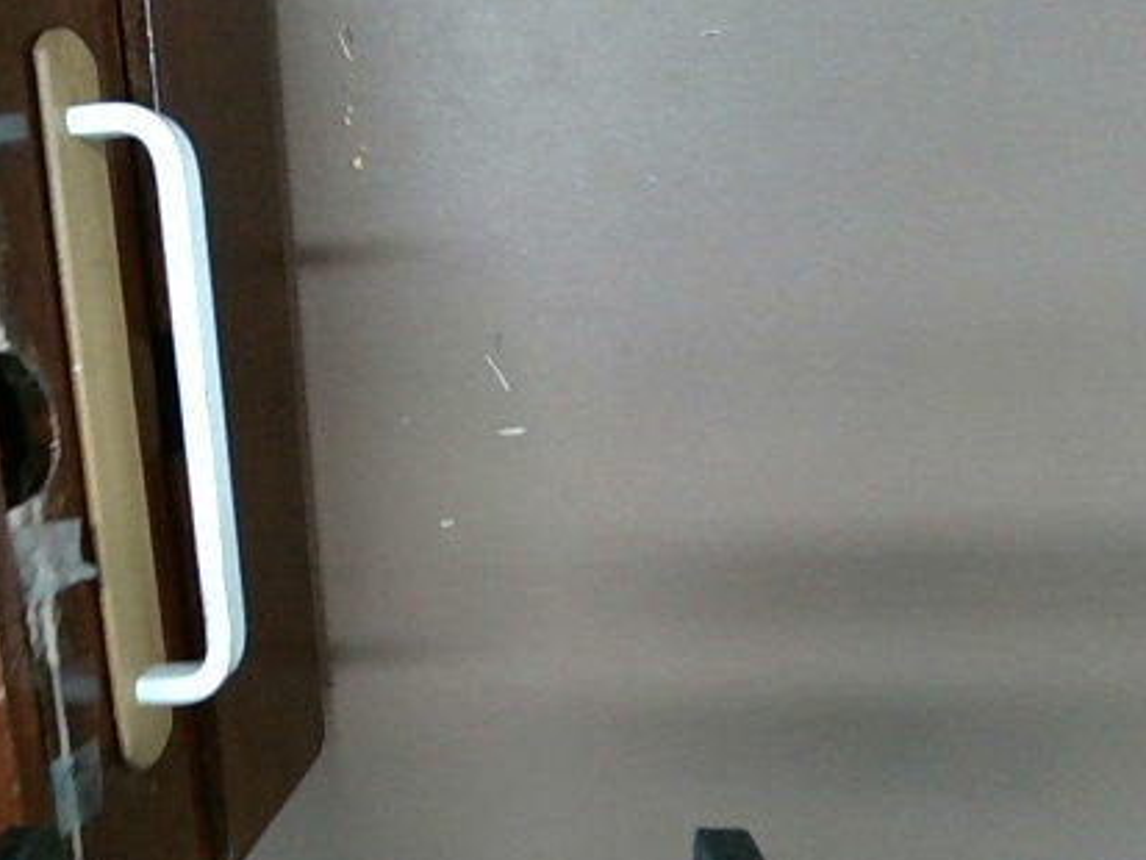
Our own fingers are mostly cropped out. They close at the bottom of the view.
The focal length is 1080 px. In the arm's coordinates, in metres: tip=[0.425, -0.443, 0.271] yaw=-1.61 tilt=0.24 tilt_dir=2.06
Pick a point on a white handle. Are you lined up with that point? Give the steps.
White handle: pixel (176, 683)
Spot straight below the gripper: (564, 461)
Gap right in the picture ~ -0.090 m
Gap up in the picture ~ -0.028 m
Picture right, in the arm's axes = (cos(yaw), sin(yaw)) = (cos(-1.61), sin(-1.61)) = (-0.039, -0.999)
Picture up, in the arm's axes = (-sin(yaw), cos(yaw)) = (0.999, -0.039)
Move = gap right * picture right + gap up * picture up = -0.090 * (-0.039, -0.999) + (-0.028) * (0.999, -0.039) = (-0.024, 0.091) m
Target = tip + move = (0.425, -0.443) + (-0.024, 0.091) = (0.401, -0.352) m
Distance to move = sqrt((-0.024)**2 + 0.091**2) = 0.094 m
Lined up (within 0.02 m)? 0.094 >= 0.02, so no
